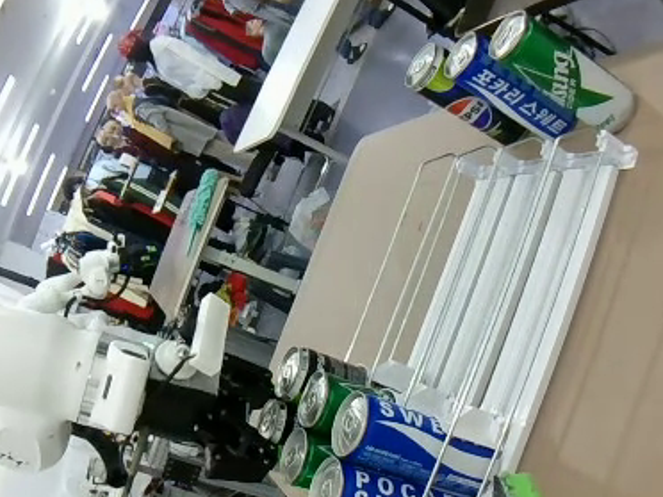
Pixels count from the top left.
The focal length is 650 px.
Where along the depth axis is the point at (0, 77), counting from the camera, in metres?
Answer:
4.129
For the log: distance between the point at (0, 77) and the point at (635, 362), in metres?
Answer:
4.701
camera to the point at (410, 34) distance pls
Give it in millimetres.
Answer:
3633
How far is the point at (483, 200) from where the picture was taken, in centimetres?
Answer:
69.3
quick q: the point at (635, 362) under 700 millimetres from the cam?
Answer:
Yes
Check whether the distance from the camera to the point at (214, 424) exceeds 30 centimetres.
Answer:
Yes
